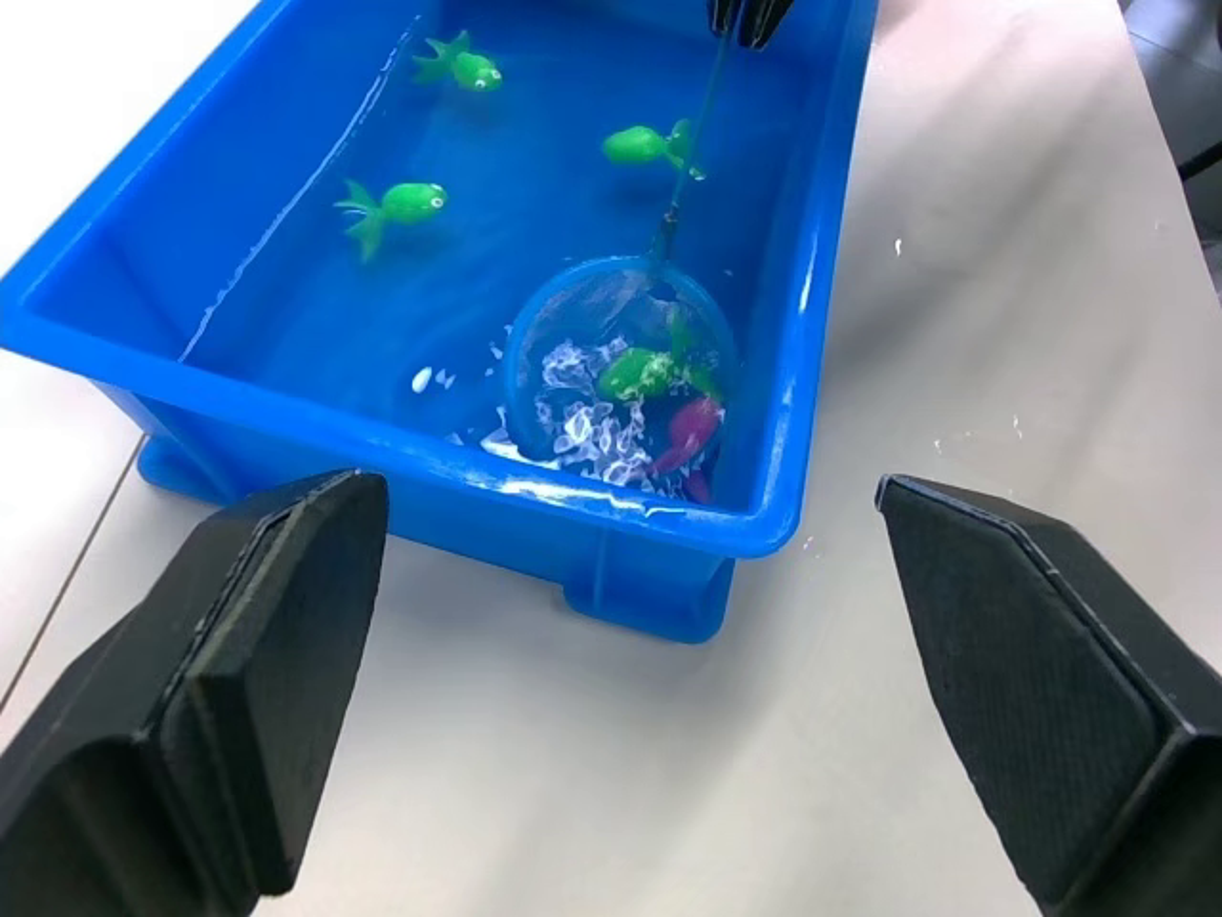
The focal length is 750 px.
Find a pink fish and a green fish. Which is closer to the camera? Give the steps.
Pink fish: at (697, 419), depth ≈ 23.4 cm
Green fish: at (472, 71), depth ≈ 29.9 cm
Compare the depths: 23.4 < 29.9
Closer: pink fish
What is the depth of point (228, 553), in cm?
7.0
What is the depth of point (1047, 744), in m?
0.068
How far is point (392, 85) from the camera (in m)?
0.296
